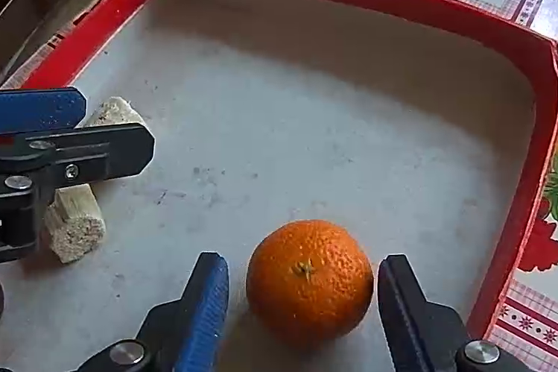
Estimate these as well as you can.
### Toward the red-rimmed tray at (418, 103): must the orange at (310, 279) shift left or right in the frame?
right

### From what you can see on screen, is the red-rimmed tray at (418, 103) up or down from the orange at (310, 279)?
up

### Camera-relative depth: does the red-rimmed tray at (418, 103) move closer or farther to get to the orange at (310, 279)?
closer

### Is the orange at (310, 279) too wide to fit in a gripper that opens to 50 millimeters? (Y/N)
N

